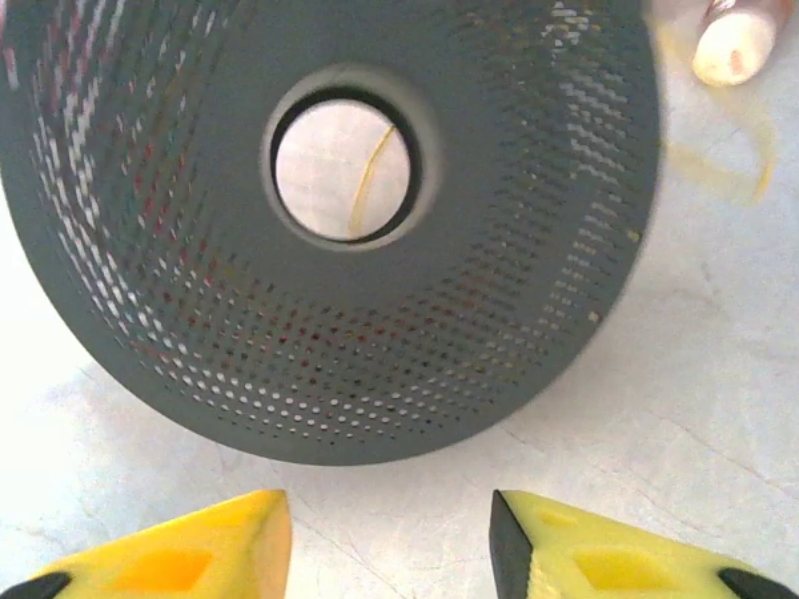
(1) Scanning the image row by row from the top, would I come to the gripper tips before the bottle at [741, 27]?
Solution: no
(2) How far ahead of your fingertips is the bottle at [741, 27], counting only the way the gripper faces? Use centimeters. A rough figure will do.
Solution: 23
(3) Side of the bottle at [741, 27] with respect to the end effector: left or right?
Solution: right
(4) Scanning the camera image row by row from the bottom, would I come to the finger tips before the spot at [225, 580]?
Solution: no
